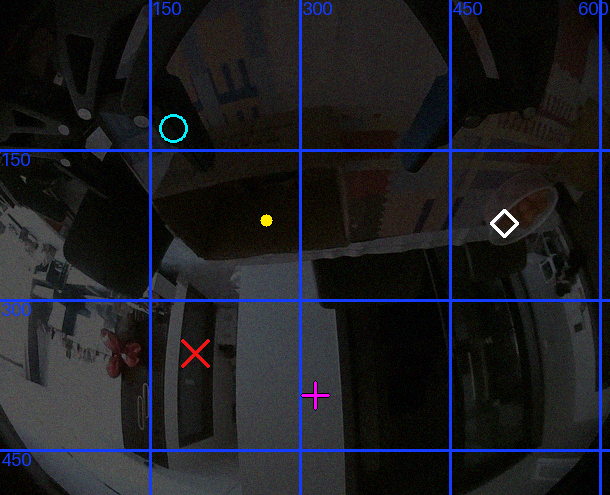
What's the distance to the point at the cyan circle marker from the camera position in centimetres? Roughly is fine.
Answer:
7 centimetres
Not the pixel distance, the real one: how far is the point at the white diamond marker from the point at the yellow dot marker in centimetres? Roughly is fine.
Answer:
59 centimetres
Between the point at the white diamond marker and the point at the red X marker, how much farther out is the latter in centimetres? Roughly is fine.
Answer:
236 centimetres
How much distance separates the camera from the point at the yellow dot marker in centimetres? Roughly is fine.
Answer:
37 centimetres
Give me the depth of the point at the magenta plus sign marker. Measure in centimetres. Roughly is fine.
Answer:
108 centimetres
